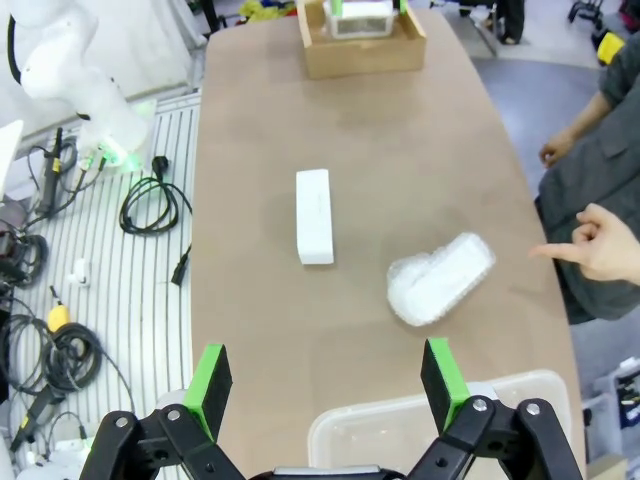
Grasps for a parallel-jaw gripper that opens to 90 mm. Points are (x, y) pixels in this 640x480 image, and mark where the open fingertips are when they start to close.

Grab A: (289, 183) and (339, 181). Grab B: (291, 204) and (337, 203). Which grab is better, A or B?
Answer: B

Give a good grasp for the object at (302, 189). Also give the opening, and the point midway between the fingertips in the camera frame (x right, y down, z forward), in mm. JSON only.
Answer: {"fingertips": [[294, 219], [337, 216]], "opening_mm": 64, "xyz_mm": [-7, -44, 537]}

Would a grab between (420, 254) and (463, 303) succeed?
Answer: Yes

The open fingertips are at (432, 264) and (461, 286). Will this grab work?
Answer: No

